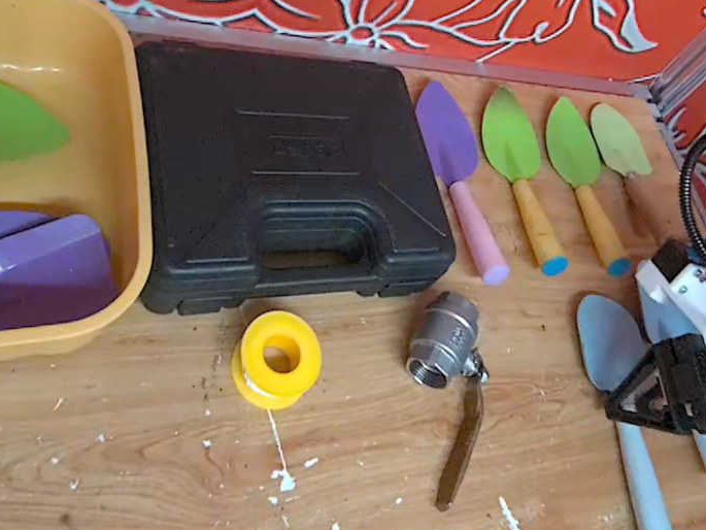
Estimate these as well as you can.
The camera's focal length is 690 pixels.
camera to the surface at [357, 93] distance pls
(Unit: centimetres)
57.4 cm.
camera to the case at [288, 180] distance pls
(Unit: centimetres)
50.8 cm.
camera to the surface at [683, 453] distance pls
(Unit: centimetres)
62.4 cm.
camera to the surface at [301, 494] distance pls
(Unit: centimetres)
48.6 cm.
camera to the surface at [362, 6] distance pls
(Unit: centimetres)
67.5 cm.
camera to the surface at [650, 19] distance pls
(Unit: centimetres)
78.4 cm.
